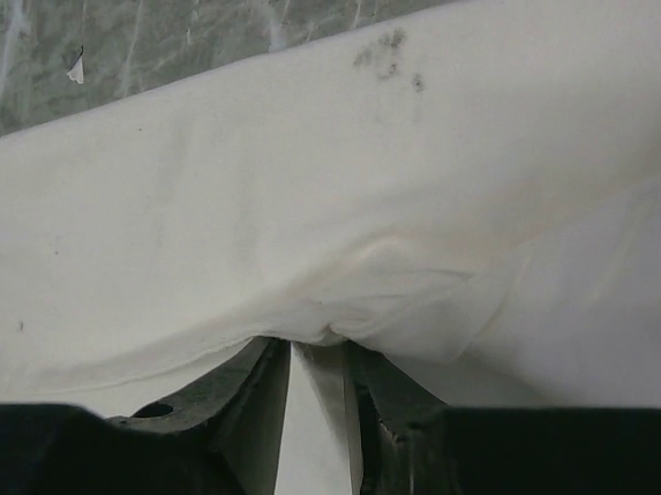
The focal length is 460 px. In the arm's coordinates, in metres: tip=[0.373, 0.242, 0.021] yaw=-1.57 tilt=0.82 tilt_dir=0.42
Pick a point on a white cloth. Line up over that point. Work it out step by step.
White cloth: at (445, 187)
Spot straight below the gripper: (316, 329)
Gap right in the picture ≈ 0.039 m
Gap up in the picture ≈ 0.046 m
Picture right, in the arm's axes = (cos(yaw), sin(yaw)) = (cos(-1.57), sin(-1.57)) = (0.001, -1.000)
Picture up, in the arm's axes = (-sin(yaw), cos(yaw)) = (1.000, 0.001)
Move = gap right × picture right + gap up × picture up = 0.039 × (0.001, -1.000) + 0.046 × (1.000, 0.001) = (0.046, -0.039) m
Target = tip + move = (0.373, 0.242) + (0.046, -0.039) = (0.419, 0.203) m
Length of the move = √(0.046² + (-0.039)²) = 0.060 m
Lined up before moving (within 0.02 m)? 0.060 ≥ 0.02, so no
